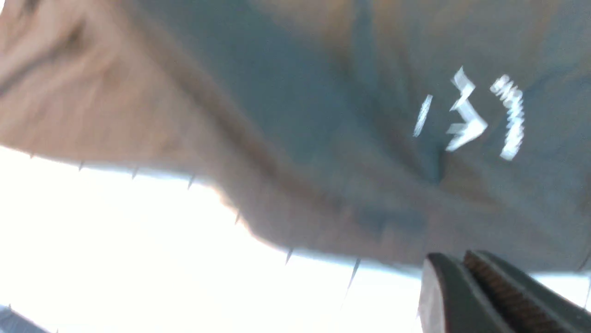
[request] Let me know the depth of the spot at pixel (388, 35).
[reply] 33.9 cm
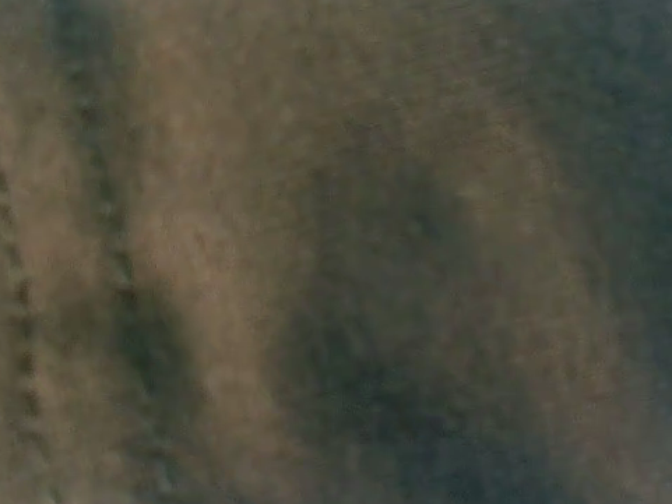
[request] Let me know the depth of the spot at pixel (493, 314).
[reply] 8.8 cm
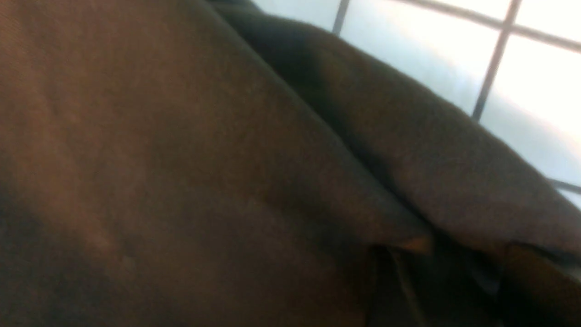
[request] Let me know the depth of the spot at pixel (247, 119).
[reply] 11.5 cm
